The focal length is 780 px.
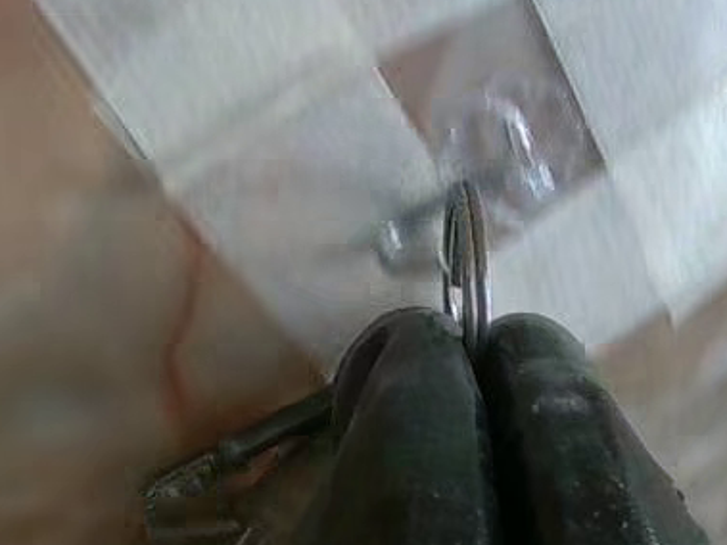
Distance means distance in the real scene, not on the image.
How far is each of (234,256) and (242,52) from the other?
0.028 meters

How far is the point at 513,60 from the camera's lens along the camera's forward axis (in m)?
0.107

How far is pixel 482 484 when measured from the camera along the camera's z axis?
61 mm

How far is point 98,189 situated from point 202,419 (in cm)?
4.2

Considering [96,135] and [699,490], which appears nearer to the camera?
[96,135]

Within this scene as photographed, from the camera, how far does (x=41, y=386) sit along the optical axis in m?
0.115

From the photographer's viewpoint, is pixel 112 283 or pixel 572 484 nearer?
pixel 572 484

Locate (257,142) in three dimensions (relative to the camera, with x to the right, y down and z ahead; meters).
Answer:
(-0.014, -0.017, 0.104)

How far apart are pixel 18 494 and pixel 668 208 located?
0.115 metres

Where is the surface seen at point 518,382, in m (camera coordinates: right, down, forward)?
(0.016, 0.011, 0.078)

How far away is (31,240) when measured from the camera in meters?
0.103

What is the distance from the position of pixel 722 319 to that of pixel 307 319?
3.19 inches

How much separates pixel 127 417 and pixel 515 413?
0.072 metres

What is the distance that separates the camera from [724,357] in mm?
152

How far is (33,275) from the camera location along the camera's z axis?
0.346ft

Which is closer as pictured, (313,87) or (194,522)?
(313,87)

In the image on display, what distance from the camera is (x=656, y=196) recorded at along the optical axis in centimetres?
12.5

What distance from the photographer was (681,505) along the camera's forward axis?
65mm

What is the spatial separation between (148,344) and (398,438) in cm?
6.2

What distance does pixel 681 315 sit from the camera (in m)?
0.142

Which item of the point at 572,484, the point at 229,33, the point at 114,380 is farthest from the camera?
the point at 114,380

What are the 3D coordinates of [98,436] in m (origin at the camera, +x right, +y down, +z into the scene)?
(-0.041, 0.025, 0.122)

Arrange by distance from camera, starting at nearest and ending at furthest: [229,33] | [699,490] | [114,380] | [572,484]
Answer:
[572,484] → [229,33] → [114,380] → [699,490]
